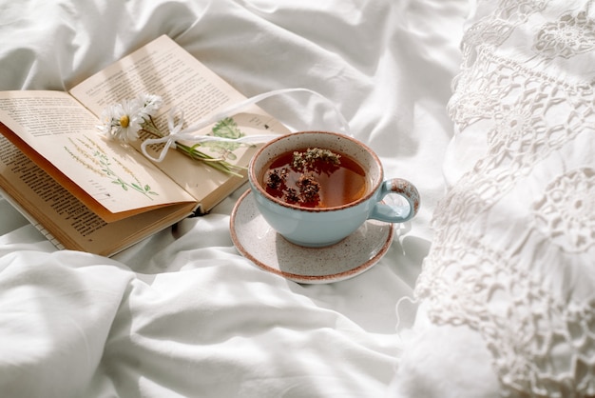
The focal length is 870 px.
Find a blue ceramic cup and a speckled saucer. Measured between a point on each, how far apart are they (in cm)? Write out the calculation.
Blue ceramic cup: pixel (328, 217), depth ≈ 69.1 cm
Speckled saucer: pixel (306, 257), depth ≈ 73.1 cm
Gap across the image ≈ 3.8 cm
Depth gap = 73.1 - 69.1 = 4.0 cm
Straight-line distance = √(gap across the image² + depth gap²) = √(3.8² + 4.0²) = 5.5 cm
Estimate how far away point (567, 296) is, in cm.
56.7
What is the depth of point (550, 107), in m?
0.661
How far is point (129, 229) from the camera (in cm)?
74.8
